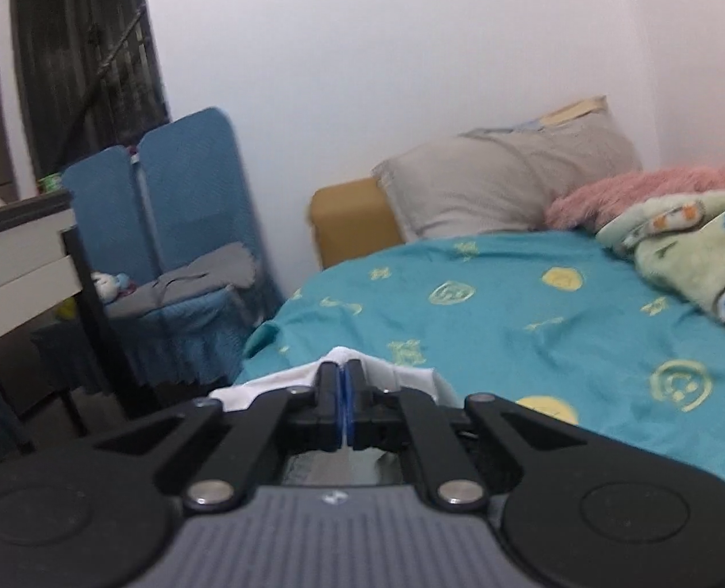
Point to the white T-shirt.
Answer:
[410, 377]

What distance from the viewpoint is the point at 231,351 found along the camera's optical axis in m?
1.037

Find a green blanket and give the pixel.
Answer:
(716, 255)

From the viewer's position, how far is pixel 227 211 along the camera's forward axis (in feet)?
4.304

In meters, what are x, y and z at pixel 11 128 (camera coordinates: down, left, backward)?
(-0.775, 1.686, -1.426)

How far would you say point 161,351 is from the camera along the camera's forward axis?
3.373ft

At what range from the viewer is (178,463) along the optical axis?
0.067m

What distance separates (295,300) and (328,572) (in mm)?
850

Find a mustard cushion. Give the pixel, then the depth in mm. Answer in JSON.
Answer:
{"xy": [353, 215], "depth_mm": 1131}

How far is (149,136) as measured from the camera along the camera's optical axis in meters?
1.254

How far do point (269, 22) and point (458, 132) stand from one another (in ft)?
2.233

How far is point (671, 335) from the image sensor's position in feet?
1.452

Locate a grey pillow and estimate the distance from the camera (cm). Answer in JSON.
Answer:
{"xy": [502, 181], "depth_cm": 95.9}

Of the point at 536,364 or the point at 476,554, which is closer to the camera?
the point at 476,554

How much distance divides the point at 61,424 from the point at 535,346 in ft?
5.502

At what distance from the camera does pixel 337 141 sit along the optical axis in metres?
1.214

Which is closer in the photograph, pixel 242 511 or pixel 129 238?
pixel 242 511

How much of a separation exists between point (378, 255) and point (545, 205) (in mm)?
426

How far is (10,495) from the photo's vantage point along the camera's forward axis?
0.141 ft

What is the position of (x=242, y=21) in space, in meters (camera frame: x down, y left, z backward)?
(-0.865, 0.374, -1.121)

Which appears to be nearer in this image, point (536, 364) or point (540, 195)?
point (536, 364)
